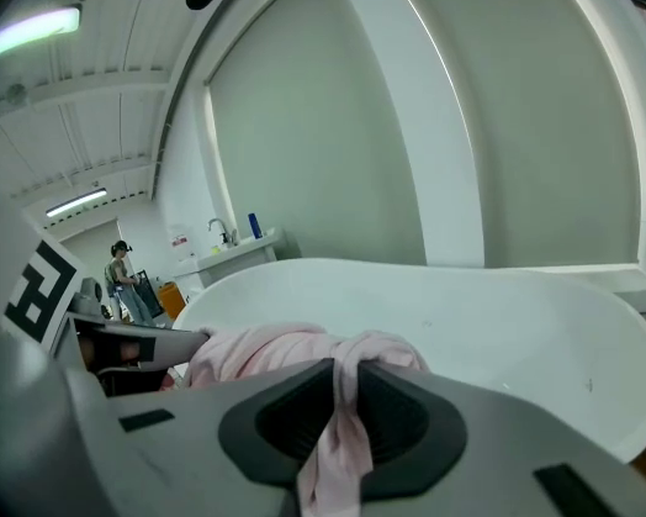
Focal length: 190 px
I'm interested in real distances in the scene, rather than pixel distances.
Between pixel [465, 230] and pixel [216, 251], the distance is 72.7 in.
Of pixel [223, 211] and pixel [244, 128], the one farther from the camera is pixel [223, 211].
The photo places pixel [216, 251] at a depth of 64.9 in.
Between pixel [427, 209] and pixel [302, 199], the one closer to the camera is pixel [427, 209].
The distance separating pixel [406, 311] and pixel [427, 209] is roughly 15.3 in.
Going straight from pixel [223, 211] to pixel [244, 128] covers 29.4 in.
